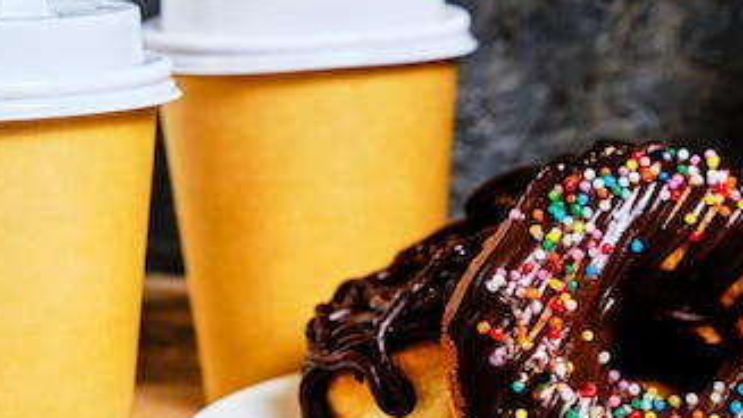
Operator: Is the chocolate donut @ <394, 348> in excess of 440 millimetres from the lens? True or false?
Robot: True
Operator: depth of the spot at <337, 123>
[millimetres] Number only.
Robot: 740
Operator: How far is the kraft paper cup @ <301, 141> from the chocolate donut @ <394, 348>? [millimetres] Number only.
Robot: 95
